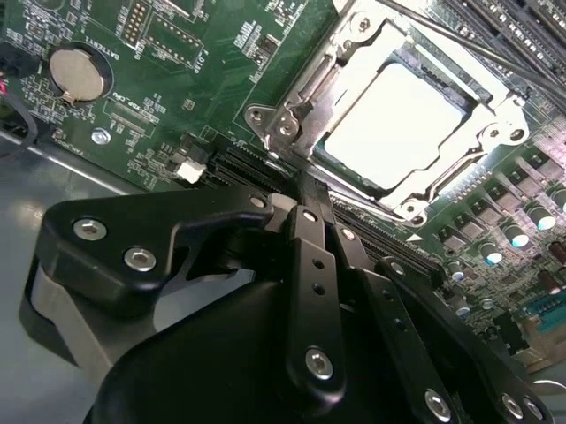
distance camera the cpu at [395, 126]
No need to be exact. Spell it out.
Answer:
Five inches
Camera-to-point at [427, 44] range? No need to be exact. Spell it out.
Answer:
Five inches
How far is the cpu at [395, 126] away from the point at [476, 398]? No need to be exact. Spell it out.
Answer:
Four inches
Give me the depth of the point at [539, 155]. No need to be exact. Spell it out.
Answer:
Six inches
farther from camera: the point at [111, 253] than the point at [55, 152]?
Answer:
No
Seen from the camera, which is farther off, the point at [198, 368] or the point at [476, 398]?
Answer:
The point at [476, 398]
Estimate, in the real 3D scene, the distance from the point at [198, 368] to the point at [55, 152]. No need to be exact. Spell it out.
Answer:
Six inches
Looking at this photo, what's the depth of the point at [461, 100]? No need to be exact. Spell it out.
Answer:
Five inches
